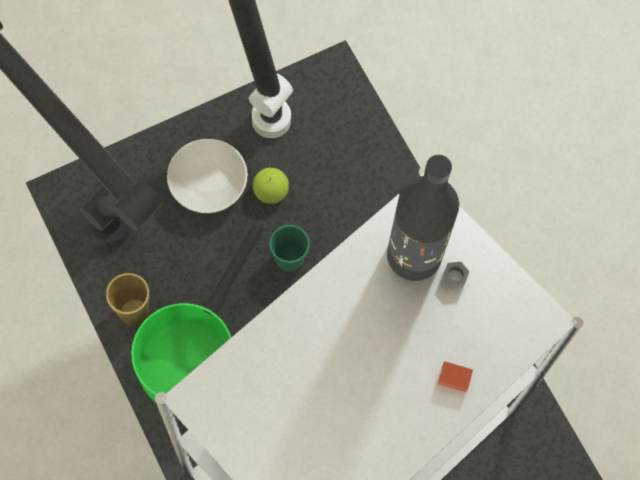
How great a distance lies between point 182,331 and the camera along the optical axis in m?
2.306

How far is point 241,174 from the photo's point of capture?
2.386 metres

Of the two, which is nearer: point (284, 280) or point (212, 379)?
point (212, 379)

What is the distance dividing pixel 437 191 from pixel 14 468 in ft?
5.741

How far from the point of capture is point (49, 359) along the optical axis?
305.9 centimetres

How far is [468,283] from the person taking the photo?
177.6 cm

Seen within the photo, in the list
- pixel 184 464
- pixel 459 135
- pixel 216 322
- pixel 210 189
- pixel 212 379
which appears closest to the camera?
pixel 212 379

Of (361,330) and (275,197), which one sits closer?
(361,330)

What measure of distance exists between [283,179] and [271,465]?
784mm

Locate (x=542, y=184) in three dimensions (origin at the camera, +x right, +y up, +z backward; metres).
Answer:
(0.549, 0.137, -3.244)

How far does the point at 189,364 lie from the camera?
7.500 ft

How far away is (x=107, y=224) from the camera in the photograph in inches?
88.99

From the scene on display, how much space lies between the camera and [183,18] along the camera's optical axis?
3.379 meters

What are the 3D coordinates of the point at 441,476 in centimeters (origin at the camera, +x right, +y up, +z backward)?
(20.6, -40.0, -222.5)

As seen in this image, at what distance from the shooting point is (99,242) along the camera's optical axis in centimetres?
234.3

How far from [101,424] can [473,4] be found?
143.0cm

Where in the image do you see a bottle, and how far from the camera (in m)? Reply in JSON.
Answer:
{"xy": [423, 222], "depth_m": 1.590}

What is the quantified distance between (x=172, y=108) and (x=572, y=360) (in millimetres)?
1159

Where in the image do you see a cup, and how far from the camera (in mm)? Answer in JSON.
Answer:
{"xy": [129, 298], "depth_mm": 2315}
